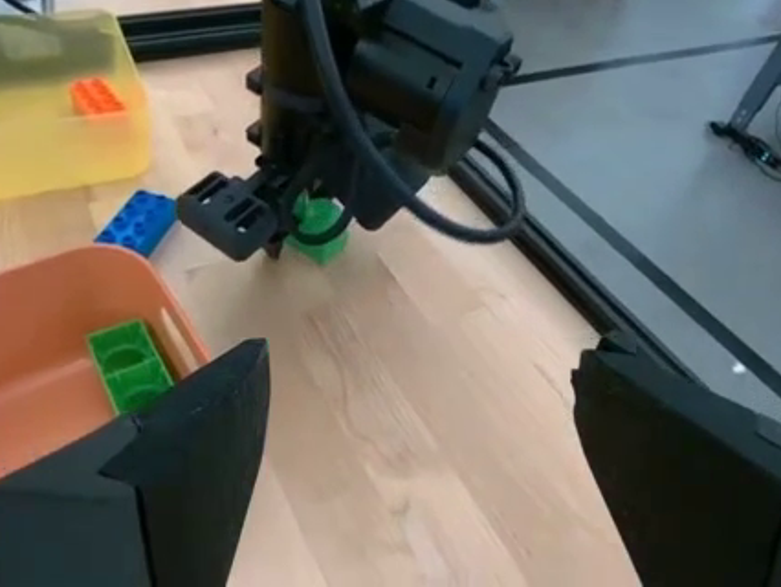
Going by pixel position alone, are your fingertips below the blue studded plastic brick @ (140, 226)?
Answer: Yes
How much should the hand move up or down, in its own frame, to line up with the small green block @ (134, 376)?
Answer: Down by 4.4 inches
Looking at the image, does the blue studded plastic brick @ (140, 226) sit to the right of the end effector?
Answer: No
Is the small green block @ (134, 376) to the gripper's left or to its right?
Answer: Left
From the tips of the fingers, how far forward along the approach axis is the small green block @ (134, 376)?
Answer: 6.9 inches
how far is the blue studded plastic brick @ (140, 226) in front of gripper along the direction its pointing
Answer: 12.0 inches
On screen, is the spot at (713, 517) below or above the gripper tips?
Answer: Below
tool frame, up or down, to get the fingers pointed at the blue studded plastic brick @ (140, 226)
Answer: Down
